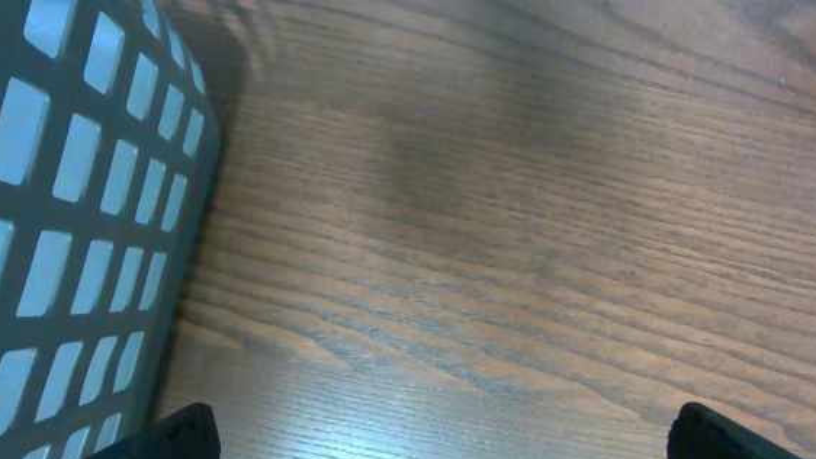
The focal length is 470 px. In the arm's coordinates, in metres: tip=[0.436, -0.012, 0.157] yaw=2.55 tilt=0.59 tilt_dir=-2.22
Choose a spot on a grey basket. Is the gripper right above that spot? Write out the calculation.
Grey basket: at (98, 125)
Spot straight below the gripper: (429, 364)
Offset right in the image ≈ -0.108 m
Offset up in the image ≈ 0.084 m
Image right, in the arm's axes = (cos(yaw), sin(yaw)) = (cos(2.55), sin(2.55)) = (-0.830, 0.558)
Image up, in the arm's axes = (-sin(yaw), cos(yaw)) = (-0.558, -0.830)
Move = offset right · image right + offset up · image up = -0.108 · (-0.830, 0.558) + 0.084 · (-0.558, -0.830) = (0.043, -0.130) m
New position = tip + move = (0.436, -0.012) + (0.043, -0.130) = (0.479, -0.142) m
Distance to move = √(0.043² + (-0.130)²) = 0.137 m
Lined up (within 0.02 m)? 0.137 ≥ 0.02, so no
